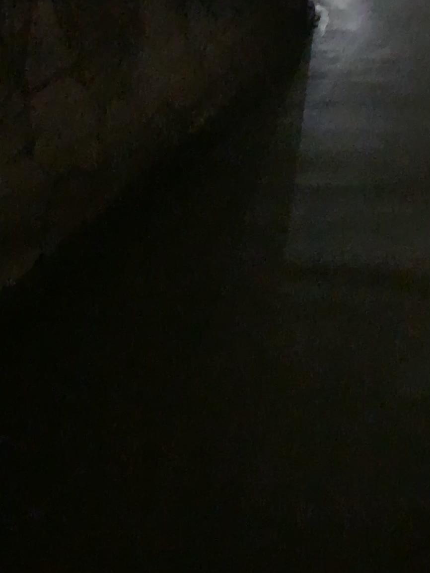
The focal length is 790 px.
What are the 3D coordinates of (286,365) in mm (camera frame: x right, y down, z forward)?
(231, 253, 2609)

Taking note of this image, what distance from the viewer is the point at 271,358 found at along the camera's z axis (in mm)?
2655

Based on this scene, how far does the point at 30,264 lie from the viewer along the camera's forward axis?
341 centimetres

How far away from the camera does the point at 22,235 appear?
333cm

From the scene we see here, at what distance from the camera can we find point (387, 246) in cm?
332

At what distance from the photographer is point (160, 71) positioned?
4.50 m

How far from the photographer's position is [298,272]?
10.5 ft

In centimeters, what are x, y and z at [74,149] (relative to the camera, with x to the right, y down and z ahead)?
(-66, -64, 366)

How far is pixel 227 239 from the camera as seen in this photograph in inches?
139

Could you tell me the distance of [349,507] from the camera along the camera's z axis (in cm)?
204

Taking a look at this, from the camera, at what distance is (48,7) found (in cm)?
334
